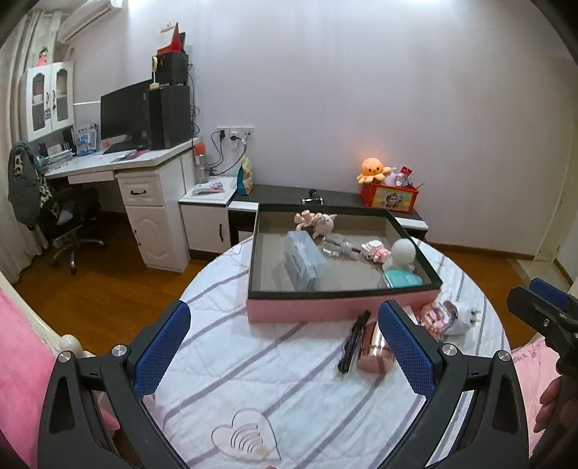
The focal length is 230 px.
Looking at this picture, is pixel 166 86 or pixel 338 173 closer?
pixel 166 86

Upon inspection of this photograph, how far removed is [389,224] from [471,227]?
1.786m

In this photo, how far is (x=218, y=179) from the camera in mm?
1410

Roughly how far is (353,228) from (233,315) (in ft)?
1.031

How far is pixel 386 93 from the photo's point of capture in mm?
1123

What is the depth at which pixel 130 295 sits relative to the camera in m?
1.091

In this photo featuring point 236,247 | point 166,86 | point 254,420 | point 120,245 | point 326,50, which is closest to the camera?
point 254,420

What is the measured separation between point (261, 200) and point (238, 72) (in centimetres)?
83.1

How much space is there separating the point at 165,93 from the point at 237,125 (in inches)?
20.42

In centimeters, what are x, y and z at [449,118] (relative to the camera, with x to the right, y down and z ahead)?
(111.5, -79.8, 113.1)

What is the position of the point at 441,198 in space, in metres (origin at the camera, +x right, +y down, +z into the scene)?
(1.173, -0.274, 1.454)

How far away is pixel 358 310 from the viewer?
0.924 feet

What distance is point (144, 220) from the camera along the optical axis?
3.587 ft

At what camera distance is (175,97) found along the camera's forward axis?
3.267ft

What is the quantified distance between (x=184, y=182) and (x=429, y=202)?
1711 millimetres

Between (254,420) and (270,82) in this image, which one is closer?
(254,420)

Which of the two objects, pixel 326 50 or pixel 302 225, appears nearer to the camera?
pixel 302 225

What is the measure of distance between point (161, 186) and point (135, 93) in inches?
31.07

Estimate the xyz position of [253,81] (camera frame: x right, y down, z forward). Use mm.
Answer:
(-209, -934, 1146)

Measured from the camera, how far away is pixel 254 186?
147.5 cm

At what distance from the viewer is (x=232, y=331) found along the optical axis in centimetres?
26.4

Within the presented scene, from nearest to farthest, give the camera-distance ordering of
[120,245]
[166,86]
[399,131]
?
1. [166,86]
2. [399,131]
3. [120,245]

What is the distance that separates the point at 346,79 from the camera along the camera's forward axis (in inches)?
43.52
